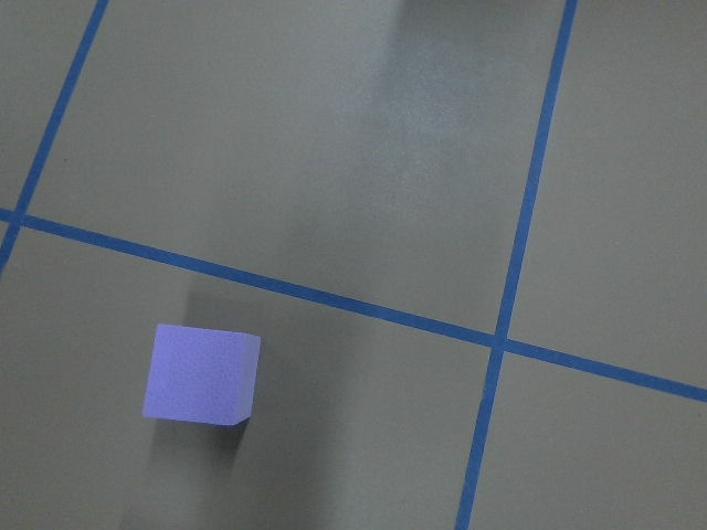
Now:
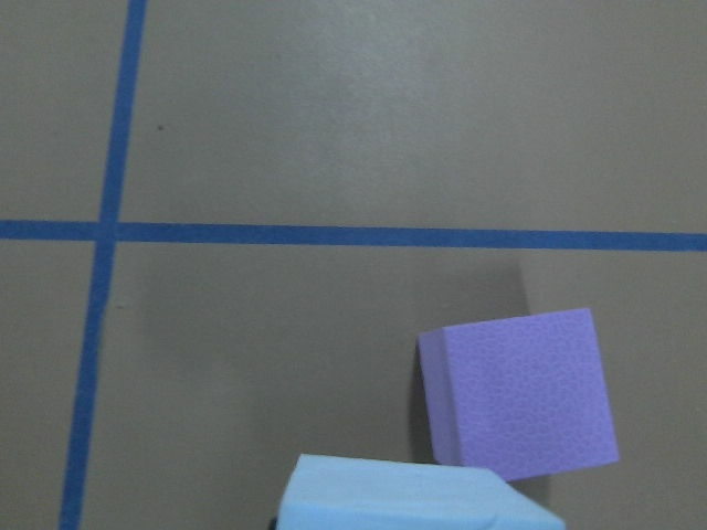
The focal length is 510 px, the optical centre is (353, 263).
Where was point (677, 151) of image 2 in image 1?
[365, 229]
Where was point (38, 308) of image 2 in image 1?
out of view
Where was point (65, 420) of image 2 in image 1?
out of view
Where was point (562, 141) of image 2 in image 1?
[287, 204]
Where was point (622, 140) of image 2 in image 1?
[329, 212]
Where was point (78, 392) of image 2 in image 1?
out of view
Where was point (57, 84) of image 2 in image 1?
out of view
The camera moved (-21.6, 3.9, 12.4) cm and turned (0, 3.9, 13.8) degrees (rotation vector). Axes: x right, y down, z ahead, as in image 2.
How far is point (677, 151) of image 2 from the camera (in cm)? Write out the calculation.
In image 1: (365, 229)
Lens distortion: small
With the camera's turn undone = (365, 229) rotated by (0, -3.9, -13.8) degrees = (322, 231)
Disparity in x = 322 - 677 = -355 px
Pixels from centre = 322 - 353 = -31 px
Depth = (focal length · move right - pixels from centre · move ahead) / disparity = (510 · (-21.6) - (-31) · 12.4) / (-355) = (-11016 - (-384.4)) / (-355) = -10631.6 / (-355) = 29.9 cm
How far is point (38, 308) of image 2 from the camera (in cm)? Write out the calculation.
In image 1: out of view, so can't triangulate
Estimated depth ≈ 26.4 cm
